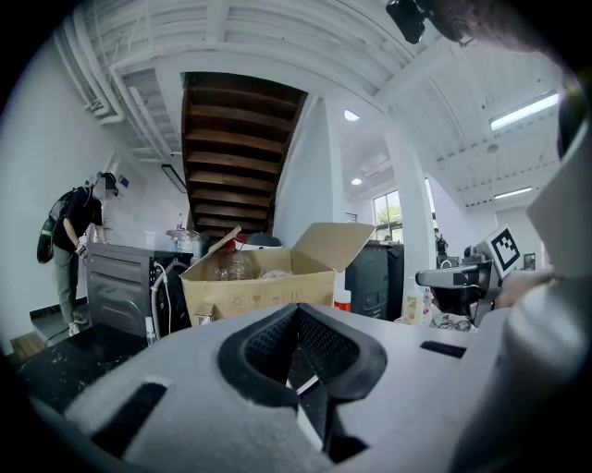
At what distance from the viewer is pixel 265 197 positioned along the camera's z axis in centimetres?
216.1

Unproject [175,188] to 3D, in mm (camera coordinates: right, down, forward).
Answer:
(-2688, -1035, 2430)

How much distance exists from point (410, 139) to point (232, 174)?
2.283 meters

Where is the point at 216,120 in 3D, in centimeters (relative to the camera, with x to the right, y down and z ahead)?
(-86.6, -125.5, 113.5)

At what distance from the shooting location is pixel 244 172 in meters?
1.766

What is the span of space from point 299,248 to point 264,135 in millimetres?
1448

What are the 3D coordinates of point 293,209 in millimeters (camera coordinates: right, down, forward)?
(-32, -305, 1598)

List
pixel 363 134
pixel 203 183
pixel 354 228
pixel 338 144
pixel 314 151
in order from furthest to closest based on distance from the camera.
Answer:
pixel 203 183 > pixel 363 134 > pixel 314 151 > pixel 338 144 > pixel 354 228

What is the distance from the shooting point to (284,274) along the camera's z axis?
594 millimetres

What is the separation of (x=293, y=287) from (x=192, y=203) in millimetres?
2249

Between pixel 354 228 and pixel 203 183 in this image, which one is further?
pixel 203 183

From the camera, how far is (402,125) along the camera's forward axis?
1.133 meters

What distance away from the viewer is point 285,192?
6.857 ft

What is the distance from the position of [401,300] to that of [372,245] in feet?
2.347

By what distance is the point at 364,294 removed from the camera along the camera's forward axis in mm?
959

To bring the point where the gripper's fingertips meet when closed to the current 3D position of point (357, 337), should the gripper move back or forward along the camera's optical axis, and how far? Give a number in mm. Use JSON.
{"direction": "back", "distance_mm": 57}

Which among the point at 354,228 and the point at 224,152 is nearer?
the point at 354,228

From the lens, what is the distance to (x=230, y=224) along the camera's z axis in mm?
2343

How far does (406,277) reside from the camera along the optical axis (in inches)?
41.93

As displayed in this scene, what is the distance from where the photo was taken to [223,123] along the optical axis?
3.892ft

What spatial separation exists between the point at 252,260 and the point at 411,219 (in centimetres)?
141.3

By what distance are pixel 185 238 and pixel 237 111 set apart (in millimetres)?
1505

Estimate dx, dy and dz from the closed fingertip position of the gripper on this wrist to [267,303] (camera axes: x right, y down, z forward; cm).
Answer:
(-9.9, 16.3, 30.1)

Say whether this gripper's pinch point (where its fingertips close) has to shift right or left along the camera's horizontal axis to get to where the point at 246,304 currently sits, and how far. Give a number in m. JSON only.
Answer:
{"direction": "left", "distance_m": 0.163}

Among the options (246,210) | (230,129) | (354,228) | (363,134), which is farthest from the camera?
(246,210)

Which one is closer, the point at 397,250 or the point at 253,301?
the point at 253,301

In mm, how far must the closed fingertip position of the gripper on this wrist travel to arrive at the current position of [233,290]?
355
